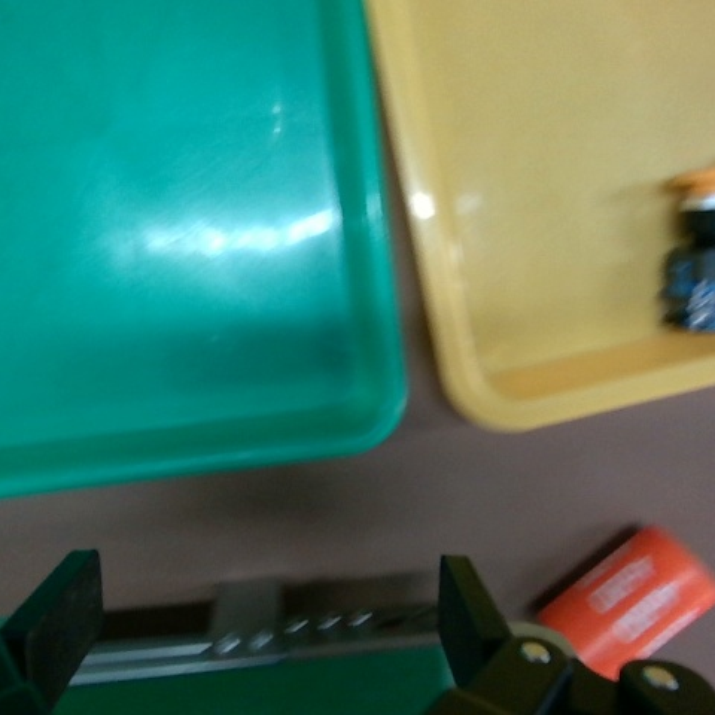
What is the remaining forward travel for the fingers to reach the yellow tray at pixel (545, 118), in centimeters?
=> The approach depth from the fingertips to the yellow tray at pixel (545, 118) is about 14.2 cm.
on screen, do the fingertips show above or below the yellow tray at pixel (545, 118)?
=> In the photo, the fingertips are below the yellow tray at pixel (545, 118).
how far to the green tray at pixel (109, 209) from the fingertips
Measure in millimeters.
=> The Euclidean distance from the gripper fingertips to the green tray at pixel (109, 209) is 202 mm.
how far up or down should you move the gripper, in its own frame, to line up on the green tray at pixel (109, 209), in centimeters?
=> For the arm to point straight at the green tray at pixel (109, 209), its up/down shift in the tool frame is 11.9 cm up.
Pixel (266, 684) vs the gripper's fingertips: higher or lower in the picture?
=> In the picture, pixel (266, 684) appears lower than the gripper's fingertips.
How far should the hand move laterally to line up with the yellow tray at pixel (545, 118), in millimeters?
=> Taken left-right from the claw, the yellow tray at pixel (545, 118) is located 129 mm right.
